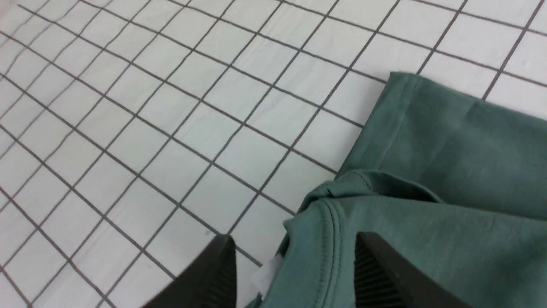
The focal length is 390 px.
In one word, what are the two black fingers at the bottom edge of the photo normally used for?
Gripping

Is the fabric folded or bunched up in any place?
Yes, part of the fabric is folded and bunched up.

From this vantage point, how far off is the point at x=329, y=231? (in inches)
10.0

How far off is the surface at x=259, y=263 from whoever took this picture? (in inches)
10.7

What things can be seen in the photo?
A dark green cloth lies on a white surface with a grid of dark lines, with two black gripper fingers at the bottom edge.

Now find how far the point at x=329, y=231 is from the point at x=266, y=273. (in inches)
2.1

